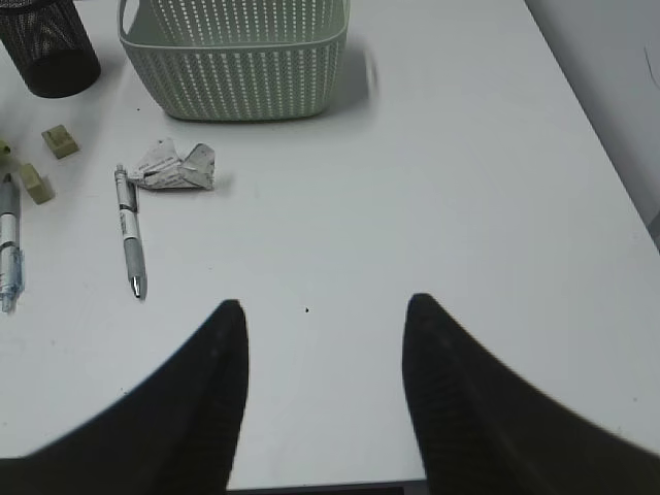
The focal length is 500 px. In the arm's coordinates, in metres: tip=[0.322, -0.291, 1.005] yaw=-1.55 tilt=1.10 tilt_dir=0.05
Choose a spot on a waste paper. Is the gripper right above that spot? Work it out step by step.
Waste paper: pixel (175, 167)
Where the gripper would land: below the image
Offset right in the image ≈ -0.139 m
Offset up in the image ≈ 0.267 m
Image right, in the arm's axes = (cos(yaw), sin(yaw)) = (cos(-1.55), sin(-1.55)) = (0.021, -1.000)
Image up, in the arm's axes = (-sin(yaw), cos(yaw)) = (1.000, 0.021)
Move = offset right × image right + offset up × image up = -0.139 × (0.021, -1.000) + 0.267 × (1.000, 0.021) = (0.264, 0.145) m
New position = tip + move = (0.322, -0.291) + (0.264, 0.145) = (0.586, -0.146) m
Distance to move = √(0.264² + 0.145²) = 0.301 m
Lined up (within 0.02 m)? 0.301 ≥ 0.02, so no
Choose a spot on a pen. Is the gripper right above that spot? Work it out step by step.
Pen: pixel (128, 232)
Where the gripper would land: below the image
Offset right in the image ≈ -0.172 m
Offset up in the image ≈ 0.207 m
Image right, in the arm's axes = (cos(yaw), sin(yaw)) = (cos(-1.55), sin(-1.55)) = (0.021, -1.000)
Image up, in the arm's axes = (-sin(yaw), cos(yaw)) = (1.000, 0.021)
Move = offset right × image right + offset up × image up = -0.172 × (0.021, -1.000) + 0.207 × (1.000, 0.021) = (0.203, 0.176) m
New position = tip + move = (0.322, -0.291) + (0.203, 0.176) = (0.525, -0.115) m
Distance to move = √(0.203² + 0.176²) = 0.269 m
Lined up (within 0.02 m)? 0.269 ≥ 0.02, so no
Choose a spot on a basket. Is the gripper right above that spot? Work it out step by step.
Basket: pixel (234, 57)
Where the gripper would land: below the image
Offset right in the image ≈ -0.080 m
Offset up in the image ≈ 0.330 m
Image right, in the arm's axes = (cos(yaw), sin(yaw)) = (cos(-1.55), sin(-1.55)) = (0.021, -1.000)
Image up, in the arm's axes = (-sin(yaw), cos(yaw)) = (1.000, 0.021)
Move = offset right × image right + offset up × image up = -0.080 × (0.021, -1.000) + 0.330 × (1.000, 0.021) = (0.328, 0.087) m
New position = tip + move = (0.322, -0.291) + (0.328, 0.087) = (0.650, -0.204) m
Distance to move = √(0.328² + 0.087²) = 0.339 m
Lined up (within 0.02 m)? 0.339 ≥ 0.02, so no
